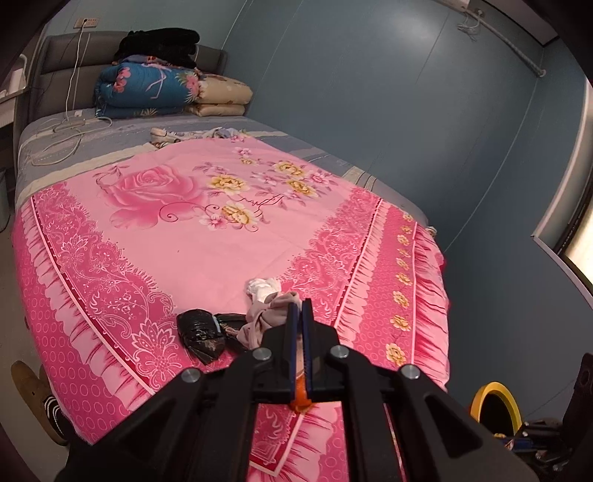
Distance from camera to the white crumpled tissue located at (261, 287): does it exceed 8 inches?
yes

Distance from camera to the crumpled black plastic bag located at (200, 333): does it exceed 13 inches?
no

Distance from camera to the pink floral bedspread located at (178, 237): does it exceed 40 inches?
no

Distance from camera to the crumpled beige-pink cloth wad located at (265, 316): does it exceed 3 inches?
yes

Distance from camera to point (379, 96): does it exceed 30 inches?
yes

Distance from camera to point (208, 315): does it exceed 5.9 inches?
yes

